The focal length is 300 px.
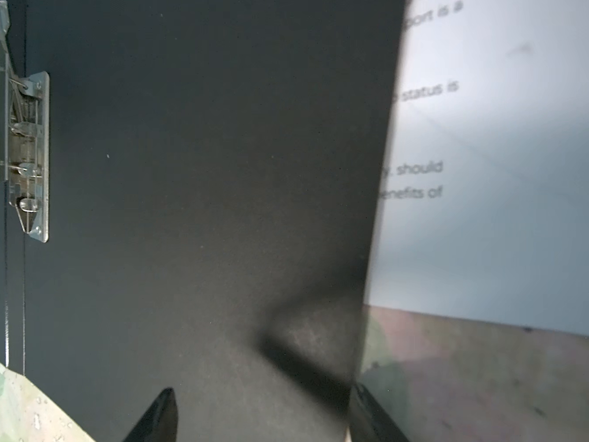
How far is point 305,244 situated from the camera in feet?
0.33

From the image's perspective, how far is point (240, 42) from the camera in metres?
0.11

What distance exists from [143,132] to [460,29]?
0.396ft

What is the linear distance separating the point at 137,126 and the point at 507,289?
147 mm

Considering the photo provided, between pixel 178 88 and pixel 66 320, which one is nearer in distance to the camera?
pixel 178 88

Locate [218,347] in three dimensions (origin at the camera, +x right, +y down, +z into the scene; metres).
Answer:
(-0.032, 0.049, 0.119)

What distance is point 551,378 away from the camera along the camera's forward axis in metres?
0.08

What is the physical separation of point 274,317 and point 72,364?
15.3 cm

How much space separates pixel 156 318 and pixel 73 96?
0.12m

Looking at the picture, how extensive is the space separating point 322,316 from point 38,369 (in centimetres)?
22.6

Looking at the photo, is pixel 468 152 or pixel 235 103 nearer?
pixel 468 152

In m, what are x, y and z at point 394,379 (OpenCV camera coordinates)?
(0.029, 0.044, 0.092)

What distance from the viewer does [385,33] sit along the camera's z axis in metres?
0.09

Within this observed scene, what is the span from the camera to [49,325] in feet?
0.58

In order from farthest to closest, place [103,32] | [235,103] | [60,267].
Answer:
[60,267] > [103,32] > [235,103]

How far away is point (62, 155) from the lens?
0.16 meters

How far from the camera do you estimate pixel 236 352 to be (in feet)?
0.38

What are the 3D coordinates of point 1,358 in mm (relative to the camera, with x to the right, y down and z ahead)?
(-248, 109, 217)

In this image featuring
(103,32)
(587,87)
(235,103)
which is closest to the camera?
(587,87)

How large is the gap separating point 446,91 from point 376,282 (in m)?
0.05

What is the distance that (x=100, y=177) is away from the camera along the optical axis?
145 mm

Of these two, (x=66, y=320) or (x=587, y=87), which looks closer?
(x=587, y=87)

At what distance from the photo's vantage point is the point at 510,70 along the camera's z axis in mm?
79
